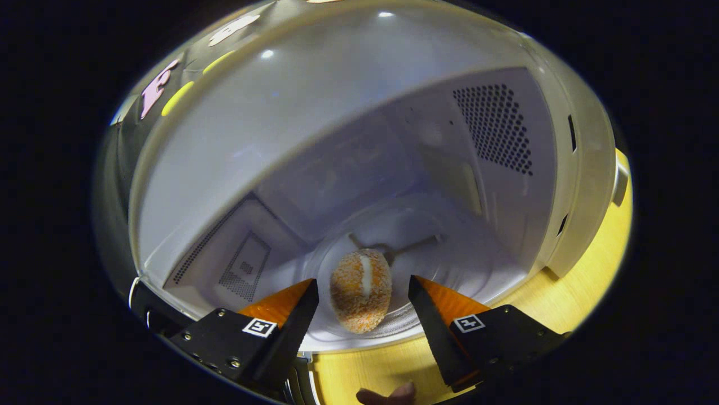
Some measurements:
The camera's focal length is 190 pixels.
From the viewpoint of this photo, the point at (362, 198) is 35.0 cm away.
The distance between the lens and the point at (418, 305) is 11.1 cm.
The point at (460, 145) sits 13.2 cm from the camera.
